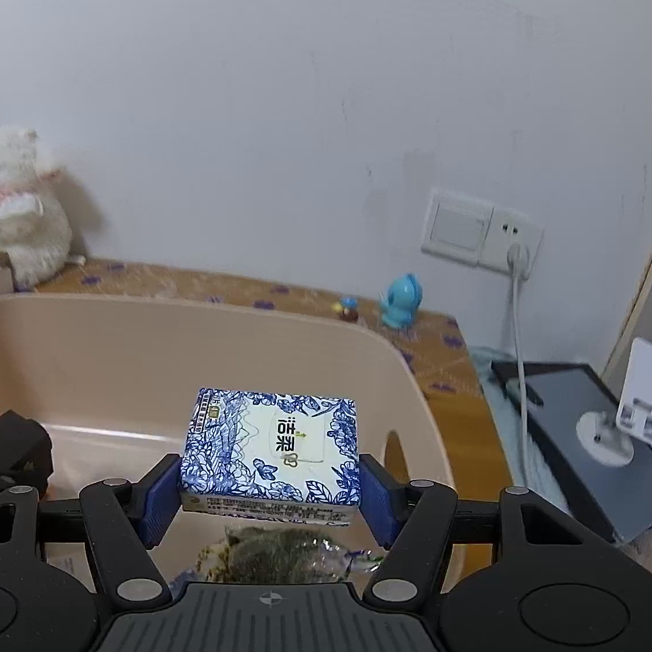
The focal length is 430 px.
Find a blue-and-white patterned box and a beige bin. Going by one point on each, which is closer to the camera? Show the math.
Blue-and-white patterned box: pixel (261, 455), depth: about 13.4 cm
Beige bin: pixel (110, 372), depth: about 29.9 cm
Compare the depths: 13.4 < 29.9
Closer to the camera: blue-and-white patterned box
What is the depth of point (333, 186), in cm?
52.9
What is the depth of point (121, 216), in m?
0.591
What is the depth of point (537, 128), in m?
0.429
